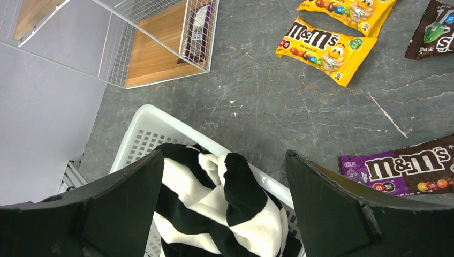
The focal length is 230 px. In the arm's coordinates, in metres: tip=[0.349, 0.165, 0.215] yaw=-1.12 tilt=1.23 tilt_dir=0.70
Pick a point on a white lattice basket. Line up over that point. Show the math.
White lattice basket: pixel (155, 129)
Where the gripper would land: (312, 173)
Offset right in the picture ~ -0.251 m
Offset up in the picture ~ 0.086 m
Picture right, in the arm's axes = (cos(yaw), sin(yaw)) = (cos(-1.12), sin(-1.12)) = (0.436, -0.900)
Picture up, in the arm's axes = (-sin(yaw), cos(yaw)) = (0.900, 0.436)
Move = offset right * picture right + offset up * picture up = -0.251 * (0.436, -0.900) + 0.086 * (0.900, 0.436) = (-0.032, 0.263) m
Goal = tip + move = (0.349, 0.165) + (-0.032, 0.263) = (0.317, 0.428) m
Distance to move = sqrt((-0.032)**2 + 0.263**2) = 0.265 m
Lined up before the move (within 0.02 m)? 0.265 >= 0.02, so no
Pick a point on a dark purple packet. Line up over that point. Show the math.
Dark purple packet: pixel (410, 171)
Where the gripper would land: (312, 173)
Offset right in the picture ~ 0.105 m
Offset up in the picture ~ -0.004 m
Picture right, in the arm's axes = (cos(yaw), sin(yaw)) = (cos(-1.12), sin(-1.12)) = (0.436, -0.900)
Picture up, in the arm's axes = (-sin(yaw), cos(yaw)) = (0.900, 0.436)
Move = offset right * picture right + offset up * picture up = 0.105 * (0.436, -0.900) + (-0.004) * (0.900, 0.436) = (0.042, -0.096) m
Goal = tip + move = (0.349, 0.165) + (0.042, -0.096) = (0.391, 0.069) m
Distance to move = sqrt(0.042**2 + (-0.096)**2) = 0.105 m
Lined up before the move (within 0.02 m)? 0.105 >= 0.02, so no
